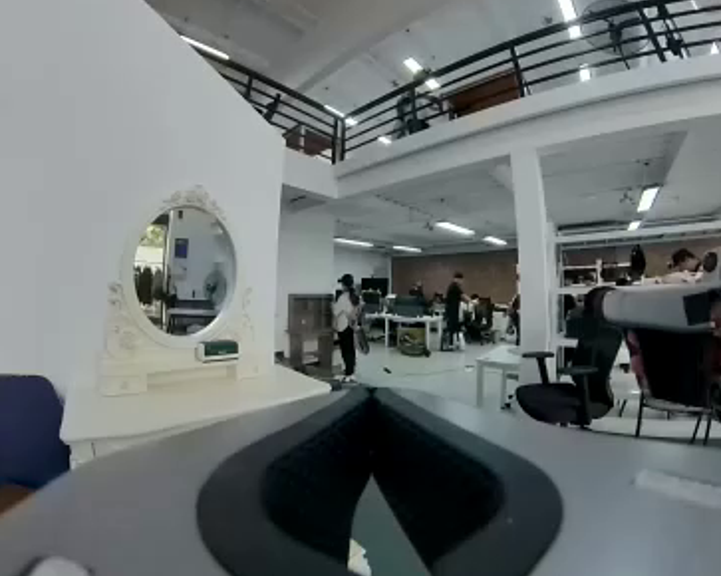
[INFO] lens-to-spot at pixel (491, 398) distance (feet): 10.7
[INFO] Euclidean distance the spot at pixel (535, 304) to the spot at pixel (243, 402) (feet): 7.1
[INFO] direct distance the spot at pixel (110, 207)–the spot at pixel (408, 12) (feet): 14.1
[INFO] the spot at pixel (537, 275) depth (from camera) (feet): 7.2
